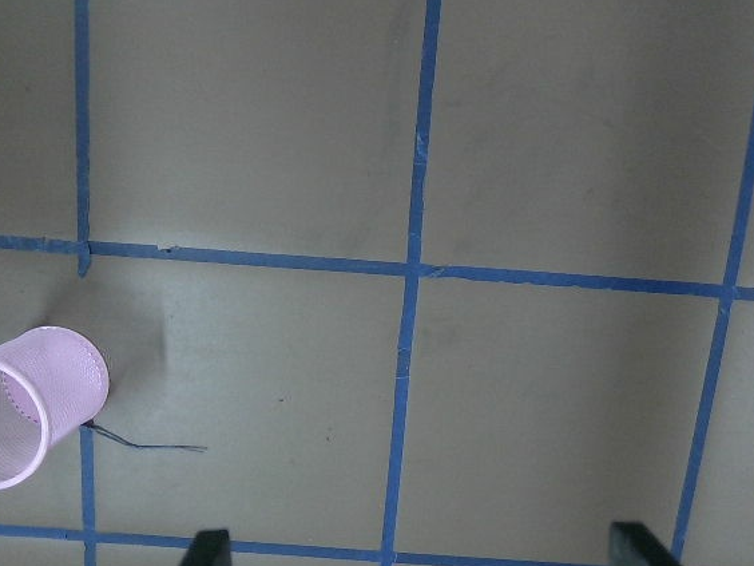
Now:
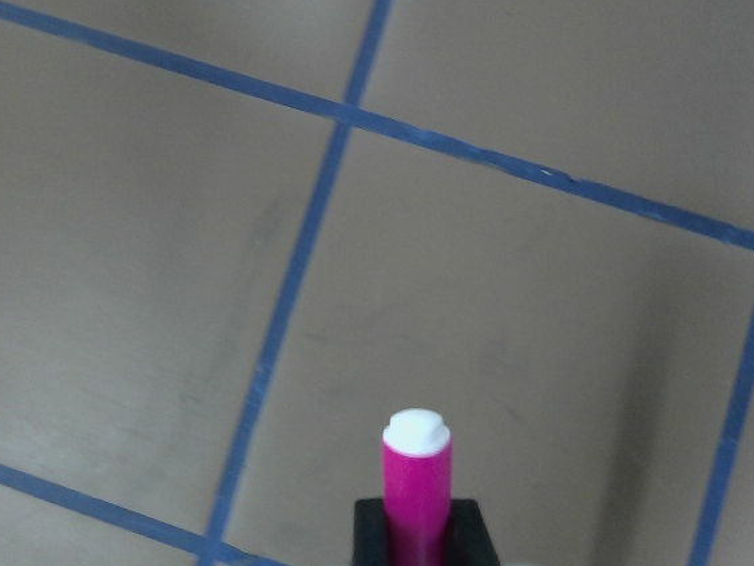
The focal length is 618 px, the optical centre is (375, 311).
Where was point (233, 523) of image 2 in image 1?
[425, 250]
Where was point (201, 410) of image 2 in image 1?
[383, 177]
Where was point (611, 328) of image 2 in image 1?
[669, 45]
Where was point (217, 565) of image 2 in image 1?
[420, 279]
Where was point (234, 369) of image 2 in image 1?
[400, 143]
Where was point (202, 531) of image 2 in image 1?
[405, 260]
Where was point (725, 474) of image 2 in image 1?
out of view
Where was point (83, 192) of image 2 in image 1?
[251, 33]
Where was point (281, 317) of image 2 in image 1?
[425, 95]
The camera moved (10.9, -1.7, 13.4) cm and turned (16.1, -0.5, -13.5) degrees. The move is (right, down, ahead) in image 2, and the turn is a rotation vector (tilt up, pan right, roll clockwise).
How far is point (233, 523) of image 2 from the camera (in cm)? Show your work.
Match in image 1: (425, 250)
Lens distortion: small
With the camera's turn undone = (425, 250) rotated by (-16.1, 0.5, 13.5) degrees = (424, 438)
Shift in x = 424 - 233 = 191 px
Pixels from centre = 424 - 375 = 49 px
Depth = (focal length · move right - pixels from centre · move ahead) / shift = (618 · 10.9 - 49 · 13.4) / 191 = (6736.2 - 656.6) / 191 = 6079.6 / 191 = 31.8 cm
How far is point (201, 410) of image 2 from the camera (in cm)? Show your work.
Match in image 1: (383, 177)
Lens distortion: small
With the camera's turn undone = (383, 177) rotated by (-16.1, 0.5, 13.5) degrees = (398, 357)
Shift in x = 398 - 201 = 197 px
Pixels from centre = 398 - 375 = 23 px
Depth = (focal length · move right - pixels from centre · move ahead) / shift = (618 · 10.9 - 23 · 13.4) / 197 = (6736.2 - 308.2) / 197 = 6428 / 197 = 32.6 cm
